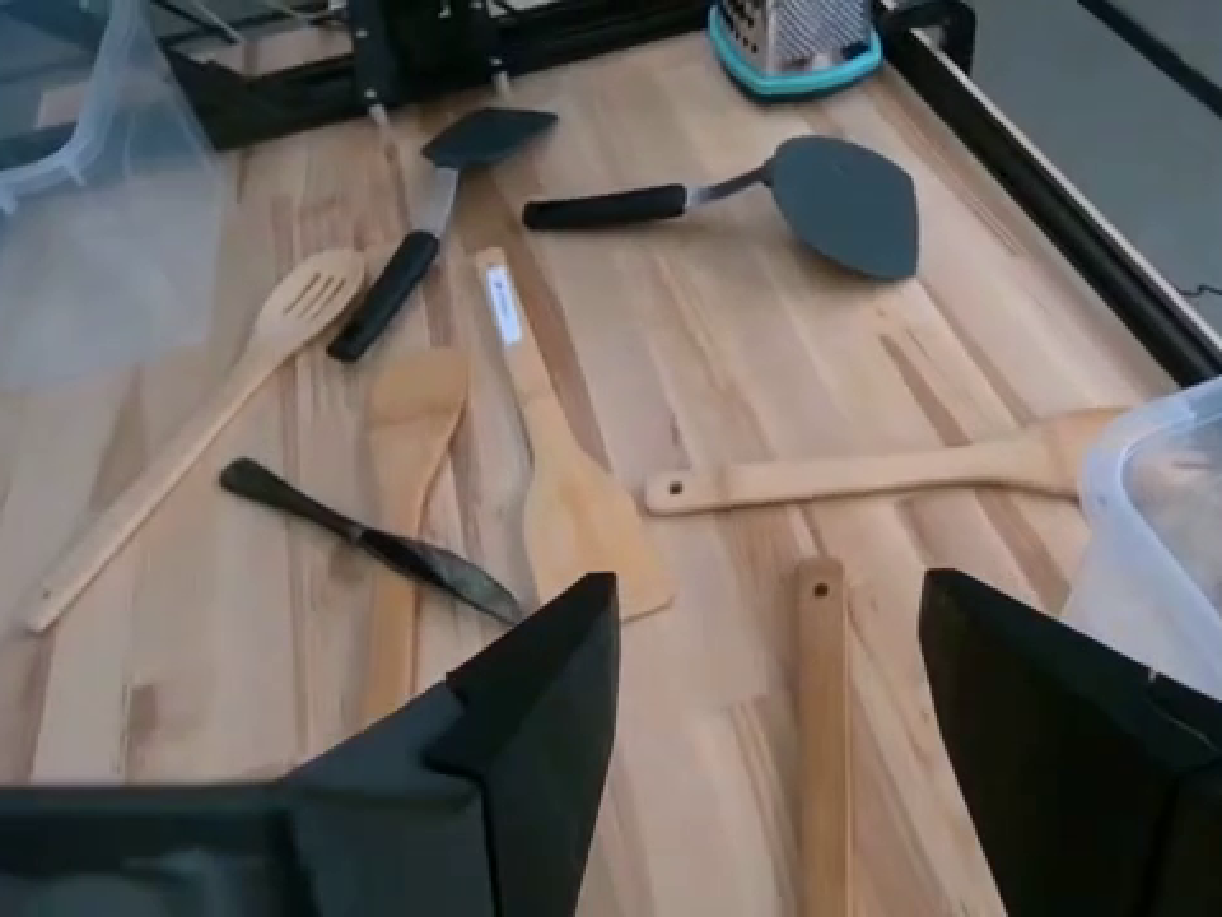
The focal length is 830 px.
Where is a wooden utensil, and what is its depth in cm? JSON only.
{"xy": [319, 289], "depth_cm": 57.6}
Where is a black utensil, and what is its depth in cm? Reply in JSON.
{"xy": [416, 559], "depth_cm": 43.6}
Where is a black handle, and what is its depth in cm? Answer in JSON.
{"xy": [411, 263], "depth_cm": 56.9}
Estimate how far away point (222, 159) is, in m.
0.690
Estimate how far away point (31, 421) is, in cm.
53.0
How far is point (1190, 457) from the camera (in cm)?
28.6
